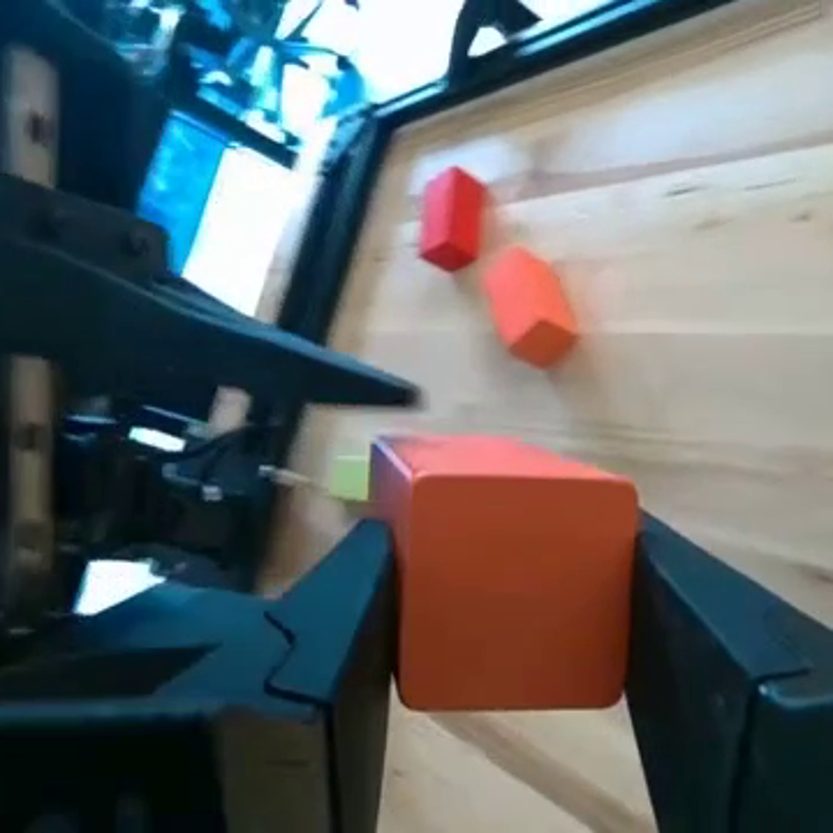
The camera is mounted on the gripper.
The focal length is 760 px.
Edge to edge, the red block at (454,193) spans 0.039 m.
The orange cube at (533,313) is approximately 0.042 m in width.
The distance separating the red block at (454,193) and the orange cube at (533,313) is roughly 0.147 m.
